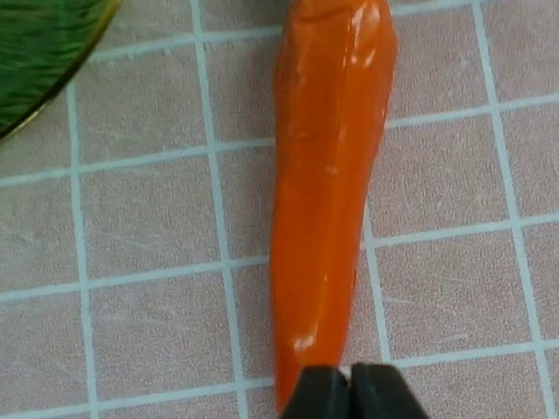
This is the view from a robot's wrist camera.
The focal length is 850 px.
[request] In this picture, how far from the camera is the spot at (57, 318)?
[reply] About 29.0cm
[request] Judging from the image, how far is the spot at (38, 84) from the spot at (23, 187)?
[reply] About 3.9cm
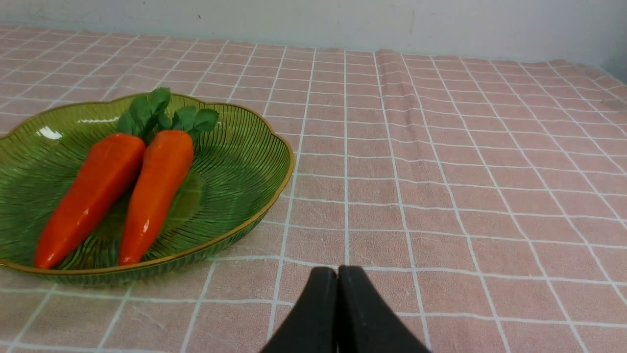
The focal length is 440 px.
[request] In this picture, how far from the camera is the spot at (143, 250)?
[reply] About 30.8cm
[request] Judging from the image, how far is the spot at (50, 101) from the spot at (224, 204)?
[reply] About 28.9cm
